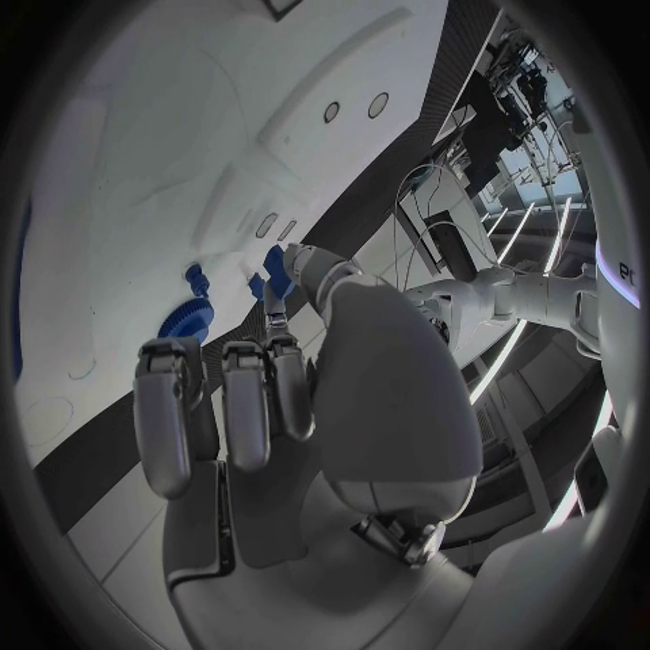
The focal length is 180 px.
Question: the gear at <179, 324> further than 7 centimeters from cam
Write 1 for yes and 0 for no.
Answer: 1

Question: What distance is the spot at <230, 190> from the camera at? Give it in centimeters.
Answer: 9.1 centimeters

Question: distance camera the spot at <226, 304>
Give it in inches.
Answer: 8.6 inches

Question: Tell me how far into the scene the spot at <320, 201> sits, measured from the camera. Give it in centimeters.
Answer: 19.0 centimeters

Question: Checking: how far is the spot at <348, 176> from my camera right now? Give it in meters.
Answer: 0.182 meters

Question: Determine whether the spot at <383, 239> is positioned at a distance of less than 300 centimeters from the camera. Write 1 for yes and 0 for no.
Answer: 1

